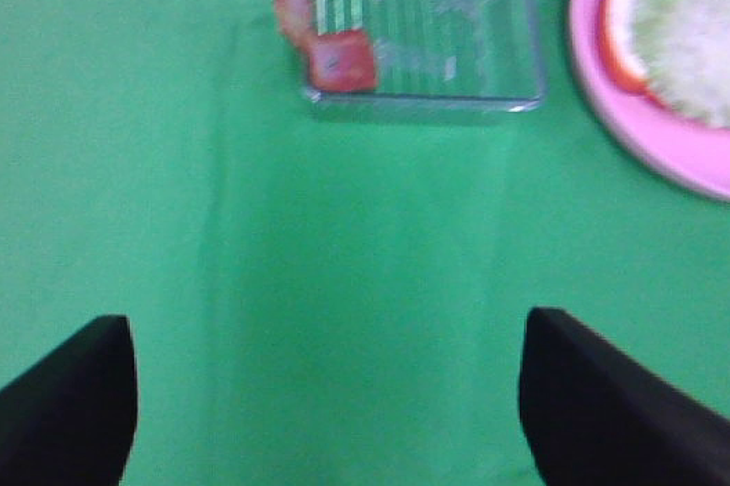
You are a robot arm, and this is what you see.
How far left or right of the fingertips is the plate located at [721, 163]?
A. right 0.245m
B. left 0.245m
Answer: A.
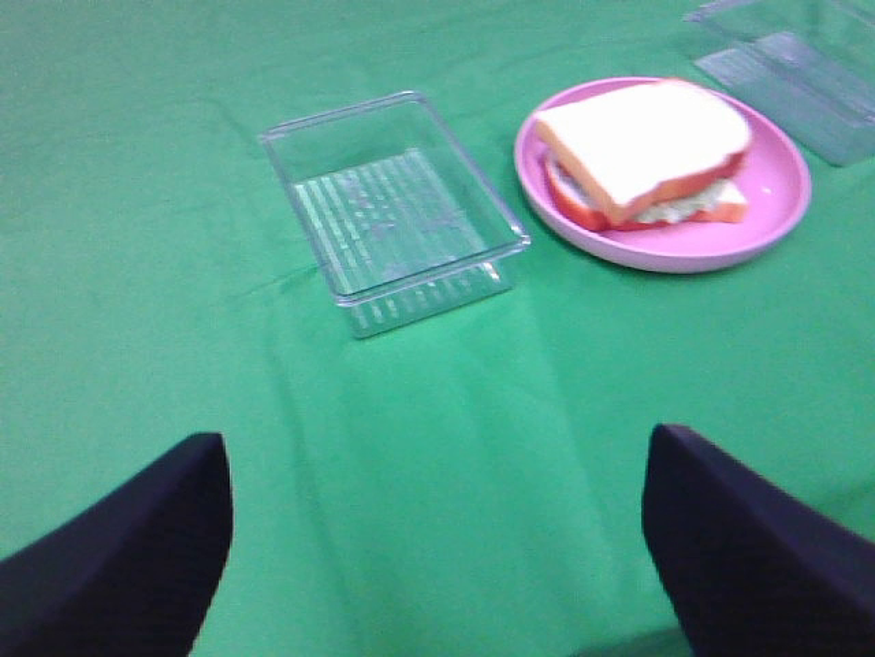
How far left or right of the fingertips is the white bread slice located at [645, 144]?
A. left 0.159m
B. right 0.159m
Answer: B.
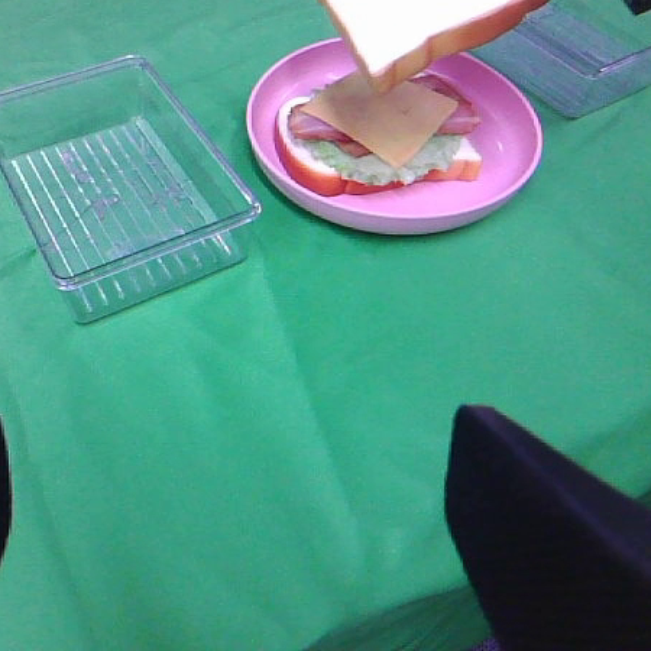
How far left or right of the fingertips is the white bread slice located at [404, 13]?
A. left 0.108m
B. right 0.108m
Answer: B.
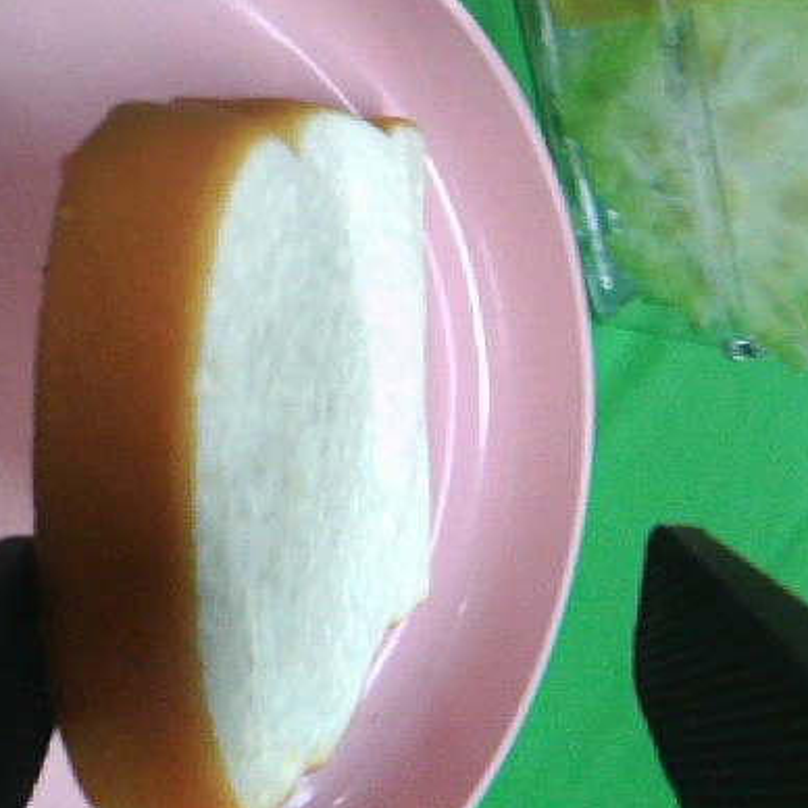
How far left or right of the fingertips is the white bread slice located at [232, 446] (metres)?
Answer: left 0.012m
